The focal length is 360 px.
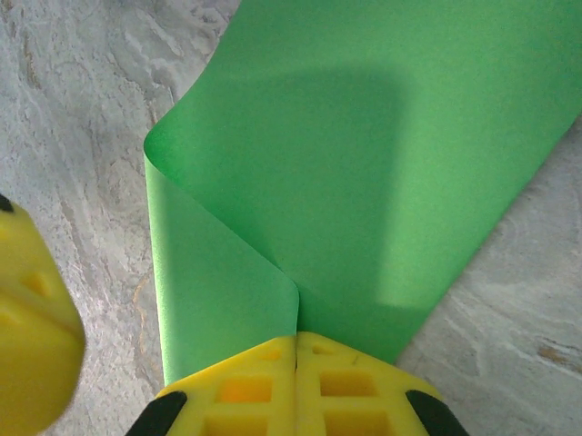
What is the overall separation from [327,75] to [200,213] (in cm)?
5.7

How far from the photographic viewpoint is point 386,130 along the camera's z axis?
0.291 feet

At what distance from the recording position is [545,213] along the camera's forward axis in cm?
7.4

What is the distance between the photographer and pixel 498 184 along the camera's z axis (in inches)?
3.06

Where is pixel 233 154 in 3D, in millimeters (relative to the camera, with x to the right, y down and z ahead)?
(-18, -20, 110)

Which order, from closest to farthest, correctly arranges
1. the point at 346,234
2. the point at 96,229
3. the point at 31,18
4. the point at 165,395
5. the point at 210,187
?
the point at 165,395, the point at 346,234, the point at 210,187, the point at 96,229, the point at 31,18

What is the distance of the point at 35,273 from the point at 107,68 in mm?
111

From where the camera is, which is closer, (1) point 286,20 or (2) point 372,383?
(2) point 372,383

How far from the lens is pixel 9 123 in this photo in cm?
17.3

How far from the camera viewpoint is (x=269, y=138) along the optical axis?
0.105 m

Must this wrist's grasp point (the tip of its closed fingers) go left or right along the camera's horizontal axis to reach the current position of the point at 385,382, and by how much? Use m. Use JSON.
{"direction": "right", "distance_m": 0.016}

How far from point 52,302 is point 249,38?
0.090 m

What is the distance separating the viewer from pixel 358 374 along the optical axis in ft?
0.233

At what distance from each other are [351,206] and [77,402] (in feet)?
0.431

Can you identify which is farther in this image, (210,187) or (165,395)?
(210,187)

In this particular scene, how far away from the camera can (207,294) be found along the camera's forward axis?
0.109 meters

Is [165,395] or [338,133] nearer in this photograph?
[165,395]

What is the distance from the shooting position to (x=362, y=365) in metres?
0.073

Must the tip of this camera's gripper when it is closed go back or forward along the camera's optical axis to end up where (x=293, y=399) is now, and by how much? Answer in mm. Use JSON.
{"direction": "back", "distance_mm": 31}

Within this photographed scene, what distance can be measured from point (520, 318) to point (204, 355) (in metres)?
0.085

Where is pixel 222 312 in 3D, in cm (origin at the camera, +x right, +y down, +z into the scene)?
(-2.1, 2.8, 10.6)

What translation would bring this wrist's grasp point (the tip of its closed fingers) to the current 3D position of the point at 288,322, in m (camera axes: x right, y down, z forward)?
(-0.002, -0.007, 0.004)

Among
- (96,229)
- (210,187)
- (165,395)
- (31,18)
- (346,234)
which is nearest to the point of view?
(165,395)

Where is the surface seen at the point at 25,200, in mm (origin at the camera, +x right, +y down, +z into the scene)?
(-122, -8, 162)

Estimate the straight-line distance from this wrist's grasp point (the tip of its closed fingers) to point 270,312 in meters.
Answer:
0.013

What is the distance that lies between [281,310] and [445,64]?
0.075 m

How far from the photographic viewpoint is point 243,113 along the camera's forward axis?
10.9 centimetres
